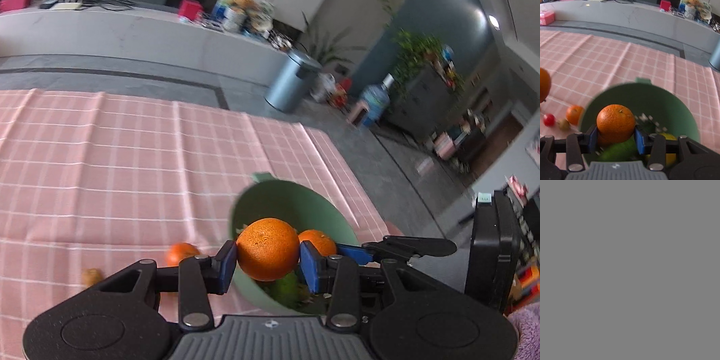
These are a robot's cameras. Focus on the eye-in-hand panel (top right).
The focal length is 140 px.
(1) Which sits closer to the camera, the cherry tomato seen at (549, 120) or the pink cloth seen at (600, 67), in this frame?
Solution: The cherry tomato.
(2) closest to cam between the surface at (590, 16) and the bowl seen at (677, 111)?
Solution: The bowl seen at (677, 111).
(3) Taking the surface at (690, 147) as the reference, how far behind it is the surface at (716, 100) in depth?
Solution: 29.8cm.
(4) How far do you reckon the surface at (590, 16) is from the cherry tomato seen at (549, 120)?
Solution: 172.4cm.
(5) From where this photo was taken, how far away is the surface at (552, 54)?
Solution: 42.5cm.
